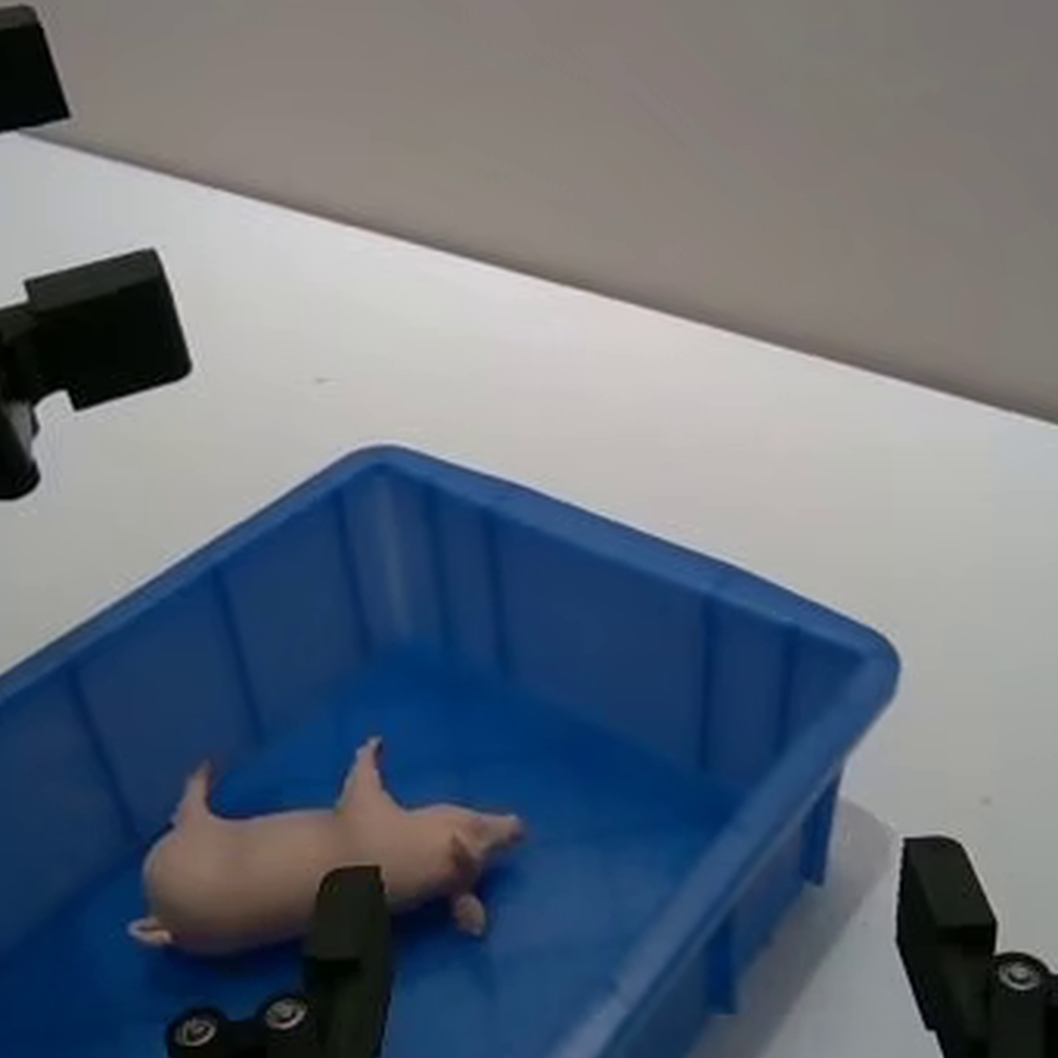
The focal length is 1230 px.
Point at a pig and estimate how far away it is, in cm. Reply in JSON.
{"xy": [231, 882], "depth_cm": 29.5}
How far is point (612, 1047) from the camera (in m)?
0.220
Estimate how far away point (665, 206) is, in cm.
58.5
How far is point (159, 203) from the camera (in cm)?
71.5
